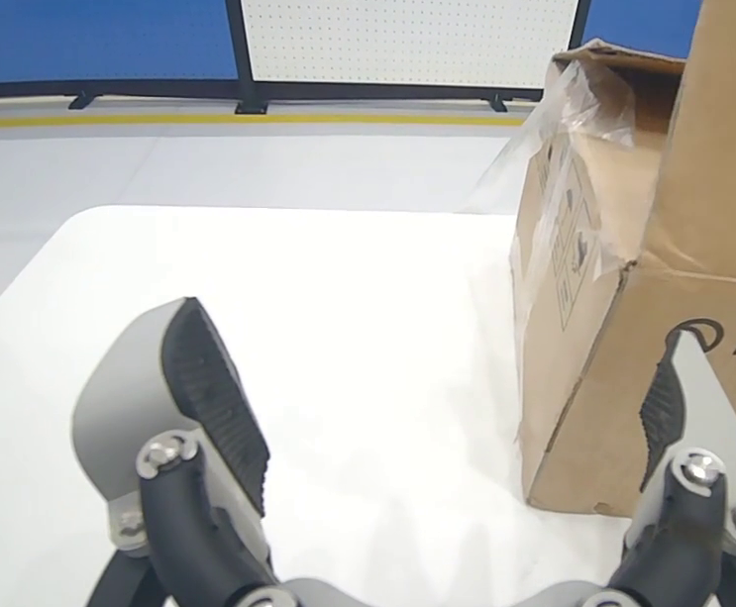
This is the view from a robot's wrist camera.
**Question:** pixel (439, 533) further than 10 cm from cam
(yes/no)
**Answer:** Yes.

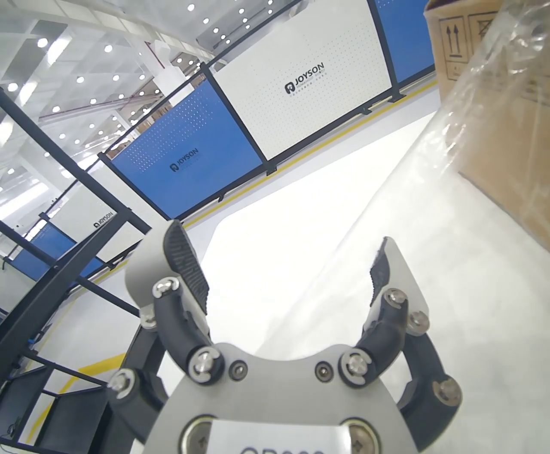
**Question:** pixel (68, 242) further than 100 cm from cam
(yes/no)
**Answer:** Yes.

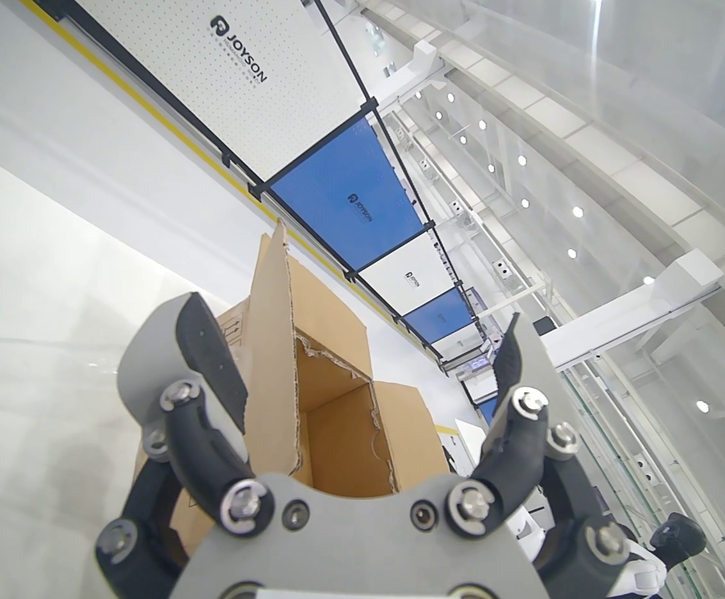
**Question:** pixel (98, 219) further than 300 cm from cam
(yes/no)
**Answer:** No.

